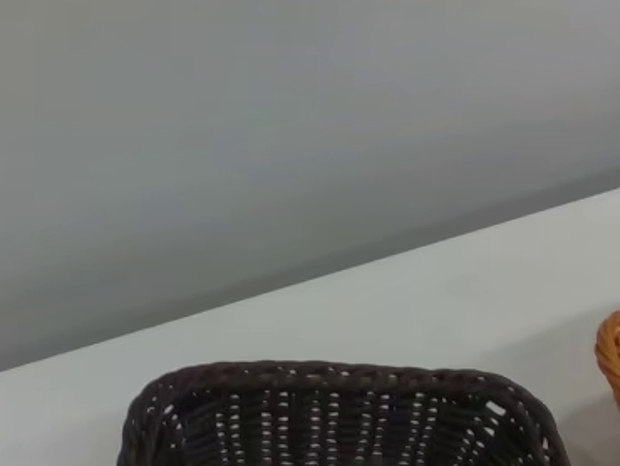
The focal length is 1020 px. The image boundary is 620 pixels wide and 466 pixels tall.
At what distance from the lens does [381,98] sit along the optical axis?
30.88 inches

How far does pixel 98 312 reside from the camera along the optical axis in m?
0.82

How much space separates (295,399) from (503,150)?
39.7 centimetres

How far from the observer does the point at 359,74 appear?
76.1 centimetres

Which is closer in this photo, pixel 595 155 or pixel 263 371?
pixel 263 371

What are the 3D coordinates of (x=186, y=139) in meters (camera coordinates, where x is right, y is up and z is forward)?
(-0.088, 0.067, 0.738)

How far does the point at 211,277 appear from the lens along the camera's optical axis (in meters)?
0.84

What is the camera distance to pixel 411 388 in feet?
1.82

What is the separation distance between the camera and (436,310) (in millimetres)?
751

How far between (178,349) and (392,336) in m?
0.15

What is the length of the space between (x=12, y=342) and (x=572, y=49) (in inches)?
19.54

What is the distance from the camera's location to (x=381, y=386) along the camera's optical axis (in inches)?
21.87

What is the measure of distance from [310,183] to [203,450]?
300 millimetres

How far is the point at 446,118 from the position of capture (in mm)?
826

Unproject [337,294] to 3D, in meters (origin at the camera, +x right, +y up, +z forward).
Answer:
(0.021, -0.046, 0.764)

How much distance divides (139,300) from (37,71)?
236 mm

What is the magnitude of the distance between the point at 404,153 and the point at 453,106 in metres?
0.05

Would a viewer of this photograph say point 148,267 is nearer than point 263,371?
No

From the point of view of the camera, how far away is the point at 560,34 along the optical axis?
2.671ft

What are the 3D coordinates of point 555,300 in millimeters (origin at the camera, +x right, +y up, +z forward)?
(179, -50, 760)
